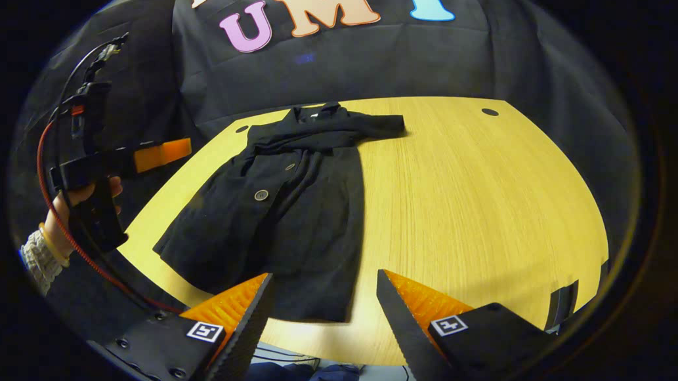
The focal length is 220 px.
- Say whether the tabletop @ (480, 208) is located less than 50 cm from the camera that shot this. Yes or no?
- yes
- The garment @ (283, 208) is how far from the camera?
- about 32 cm
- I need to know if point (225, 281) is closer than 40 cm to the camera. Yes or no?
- yes
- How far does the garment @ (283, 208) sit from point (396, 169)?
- about 20 cm
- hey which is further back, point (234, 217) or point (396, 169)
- point (396, 169)
